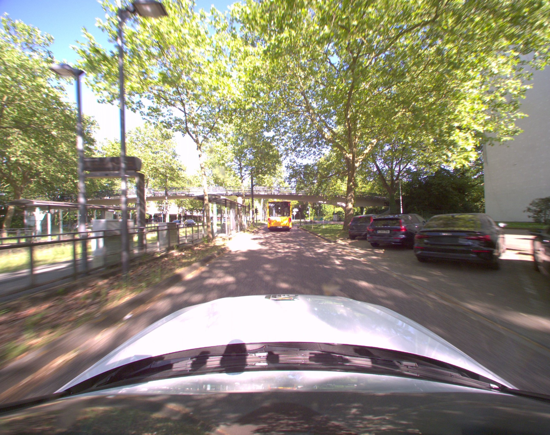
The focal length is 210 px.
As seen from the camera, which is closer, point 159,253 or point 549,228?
point 549,228

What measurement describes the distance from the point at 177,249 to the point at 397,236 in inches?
341

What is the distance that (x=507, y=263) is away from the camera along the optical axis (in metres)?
5.55

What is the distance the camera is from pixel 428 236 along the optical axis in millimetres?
5642

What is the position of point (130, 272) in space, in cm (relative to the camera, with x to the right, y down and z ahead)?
(-331, 124, 460)

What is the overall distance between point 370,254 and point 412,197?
32.5 metres

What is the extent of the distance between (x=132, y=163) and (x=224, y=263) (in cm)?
435

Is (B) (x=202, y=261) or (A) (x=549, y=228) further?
(B) (x=202, y=261)

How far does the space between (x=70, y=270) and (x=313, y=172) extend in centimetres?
2235

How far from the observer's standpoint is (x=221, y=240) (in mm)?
11989

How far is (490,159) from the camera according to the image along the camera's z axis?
678 inches

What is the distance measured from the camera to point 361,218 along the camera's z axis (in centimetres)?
1198

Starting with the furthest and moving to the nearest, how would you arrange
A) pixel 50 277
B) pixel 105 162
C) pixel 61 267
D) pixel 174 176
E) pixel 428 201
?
pixel 428 201
pixel 174 176
pixel 105 162
pixel 61 267
pixel 50 277

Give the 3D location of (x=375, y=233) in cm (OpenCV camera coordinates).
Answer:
(413, 72, 882)

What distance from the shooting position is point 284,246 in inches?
414

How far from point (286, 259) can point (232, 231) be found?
7.98 meters

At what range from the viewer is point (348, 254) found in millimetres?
8092

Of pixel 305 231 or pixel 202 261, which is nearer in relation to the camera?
pixel 202 261

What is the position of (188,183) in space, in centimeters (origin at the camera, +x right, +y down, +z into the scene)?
(-3246, -1180, 7435)

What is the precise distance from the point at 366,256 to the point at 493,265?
3.20 metres

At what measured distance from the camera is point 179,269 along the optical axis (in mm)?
5551

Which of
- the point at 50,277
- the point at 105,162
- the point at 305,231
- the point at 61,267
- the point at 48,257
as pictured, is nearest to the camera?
the point at 50,277

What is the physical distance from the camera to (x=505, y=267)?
17.2 ft
